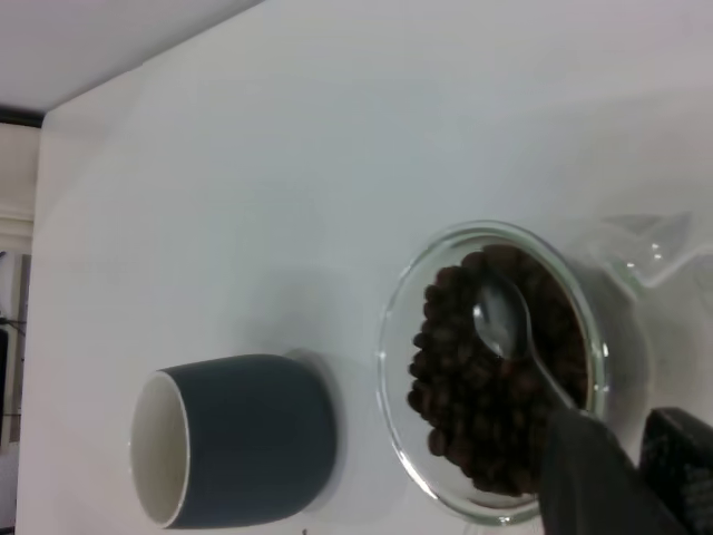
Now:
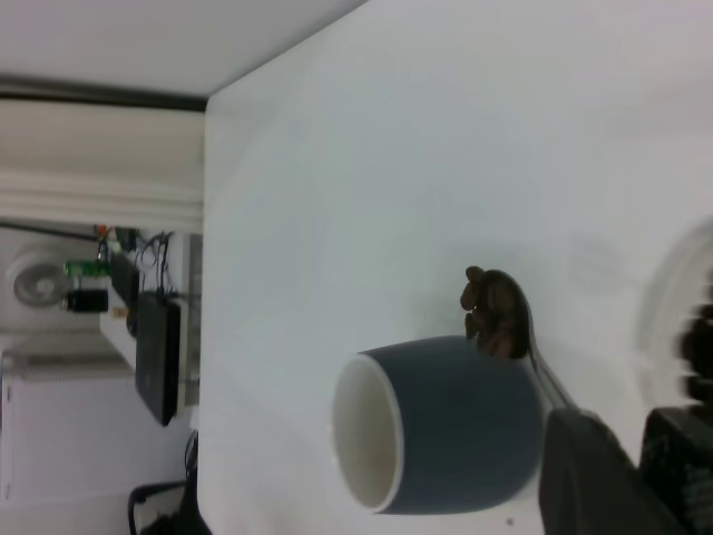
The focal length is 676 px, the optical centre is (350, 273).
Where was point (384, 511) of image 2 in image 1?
[172, 526]
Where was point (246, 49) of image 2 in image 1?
[83, 69]
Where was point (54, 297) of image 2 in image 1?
out of view
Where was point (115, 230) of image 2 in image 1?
out of view
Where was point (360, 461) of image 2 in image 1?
[156, 480]
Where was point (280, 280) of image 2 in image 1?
[107, 303]
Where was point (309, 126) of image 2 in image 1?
[142, 150]
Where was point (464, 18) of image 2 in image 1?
[281, 60]
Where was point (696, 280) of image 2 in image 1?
[419, 297]
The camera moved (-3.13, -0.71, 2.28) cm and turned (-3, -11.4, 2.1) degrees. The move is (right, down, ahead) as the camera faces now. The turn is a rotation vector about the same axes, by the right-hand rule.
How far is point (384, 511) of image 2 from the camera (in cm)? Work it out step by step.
In image 1: (172, 526)
Lens distortion: small
Without the rotation = (172, 526) rotated by (3, 11.4, -2.1) degrees = (320, 483)
Disparity in x = 320 - 384 = -64 px
Pixels from centre = 320 - 350 = -30 px
Depth = (focal length * move right - pixels from centre * move ahead) / disparity = (676 * (-3.13) - (-30) * 2.28) / (-64) = (-2115.88 - (-68.4)) / (-64) = -2047.48 / (-64) = 32.0 cm
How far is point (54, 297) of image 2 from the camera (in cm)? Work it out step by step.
In image 1: out of view, so can't triangulate
Depth: about 291.3 cm
